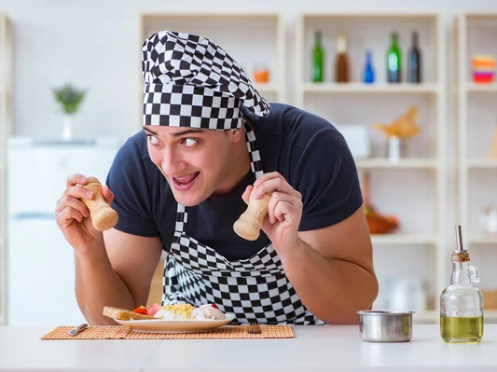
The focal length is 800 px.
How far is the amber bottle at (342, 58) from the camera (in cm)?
498.4
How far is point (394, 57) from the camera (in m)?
4.95
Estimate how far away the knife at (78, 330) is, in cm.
157.0
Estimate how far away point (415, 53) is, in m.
4.95
